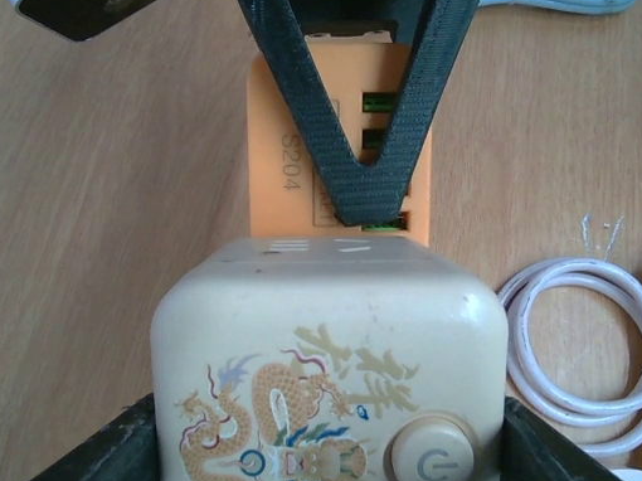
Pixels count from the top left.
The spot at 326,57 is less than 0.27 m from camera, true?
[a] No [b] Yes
[b] Yes
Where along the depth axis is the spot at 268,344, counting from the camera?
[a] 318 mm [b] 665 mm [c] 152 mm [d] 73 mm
[d] 73 mm
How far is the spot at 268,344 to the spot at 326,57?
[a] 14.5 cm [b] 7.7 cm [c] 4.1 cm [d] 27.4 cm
[b] 7.7 cm
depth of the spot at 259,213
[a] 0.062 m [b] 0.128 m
[b] 0.128 m
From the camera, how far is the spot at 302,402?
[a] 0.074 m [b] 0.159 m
[a] 0.074 m
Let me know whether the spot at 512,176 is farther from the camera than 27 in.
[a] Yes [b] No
[b] No
